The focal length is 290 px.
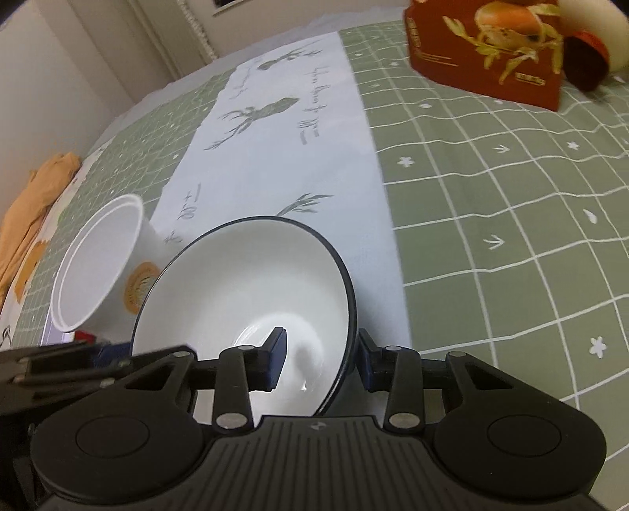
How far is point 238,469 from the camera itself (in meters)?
0.041

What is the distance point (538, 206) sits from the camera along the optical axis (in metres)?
0.183

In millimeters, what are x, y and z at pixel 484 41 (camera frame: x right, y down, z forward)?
(205, -276, 237)

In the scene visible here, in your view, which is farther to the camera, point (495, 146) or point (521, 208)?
point (495, 146)

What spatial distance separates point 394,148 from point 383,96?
13.0 centimetres

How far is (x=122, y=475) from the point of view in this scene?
3.2 centimetres

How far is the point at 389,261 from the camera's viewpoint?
0.205 meters

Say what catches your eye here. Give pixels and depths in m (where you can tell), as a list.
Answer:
- orange cloth (35, 204)
- green checked tablecloth (490, 204): 0.201 m

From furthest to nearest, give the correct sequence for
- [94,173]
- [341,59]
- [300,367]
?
[94,173] > [341,59] > [300,367]

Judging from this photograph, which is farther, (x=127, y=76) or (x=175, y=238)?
(x=127, y=76)

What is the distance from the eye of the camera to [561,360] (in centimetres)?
12.4

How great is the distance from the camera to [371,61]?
42.3 centimetres

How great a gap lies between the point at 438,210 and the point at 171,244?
27.7 centimetres

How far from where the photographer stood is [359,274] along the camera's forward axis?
0.677 feet

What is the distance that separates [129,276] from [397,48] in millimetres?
572

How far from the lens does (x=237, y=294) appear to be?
17.0 cm

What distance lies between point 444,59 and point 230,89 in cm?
47.8

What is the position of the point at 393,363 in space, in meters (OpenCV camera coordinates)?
(0.028, 0.036, 0.101)
